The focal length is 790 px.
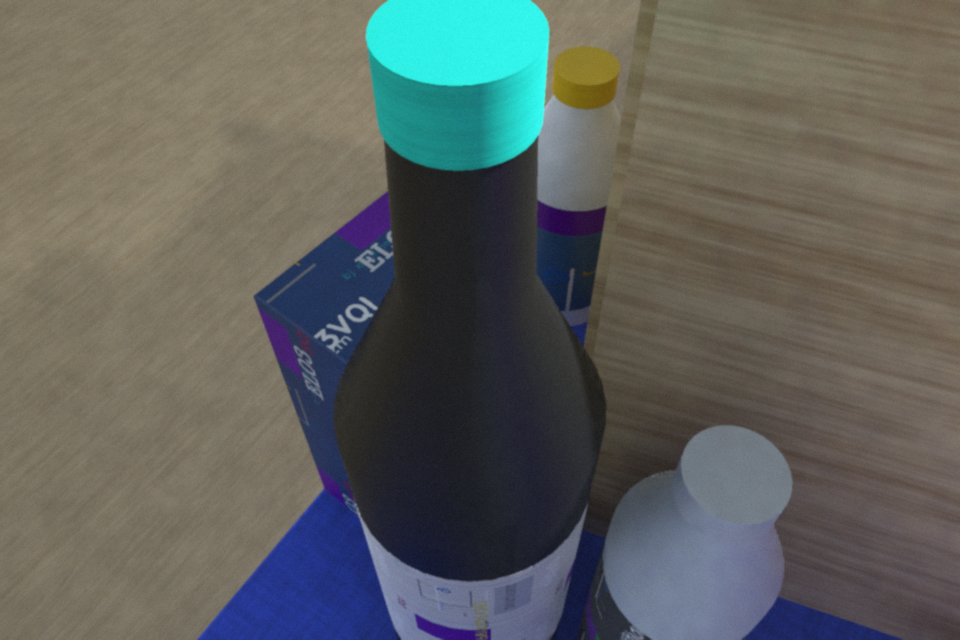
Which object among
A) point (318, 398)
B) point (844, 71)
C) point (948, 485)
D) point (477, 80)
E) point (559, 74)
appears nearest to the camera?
point (477, 80)

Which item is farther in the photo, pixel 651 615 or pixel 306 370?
pixel 306 370

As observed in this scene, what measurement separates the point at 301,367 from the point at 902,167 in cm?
20.9

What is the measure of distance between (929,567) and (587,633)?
135 mm

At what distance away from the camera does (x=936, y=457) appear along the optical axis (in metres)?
0.255

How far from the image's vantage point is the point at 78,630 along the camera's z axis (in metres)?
1.169

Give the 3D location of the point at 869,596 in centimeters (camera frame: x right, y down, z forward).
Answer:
(16.8, 11.9, 34.0)

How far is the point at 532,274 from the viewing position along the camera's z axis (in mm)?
169

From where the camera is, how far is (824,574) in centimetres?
34.0

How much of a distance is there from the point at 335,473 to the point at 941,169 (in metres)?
0.278

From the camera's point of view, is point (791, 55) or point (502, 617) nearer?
point (791, 55)

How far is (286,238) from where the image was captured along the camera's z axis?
65.14 inches

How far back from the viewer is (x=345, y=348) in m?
0.267

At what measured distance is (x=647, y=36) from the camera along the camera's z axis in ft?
0.602

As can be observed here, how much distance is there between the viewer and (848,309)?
22.1 cm

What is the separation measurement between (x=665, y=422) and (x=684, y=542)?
0.071 metres

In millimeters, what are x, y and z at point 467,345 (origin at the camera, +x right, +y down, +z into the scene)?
(-3, 6, 171)
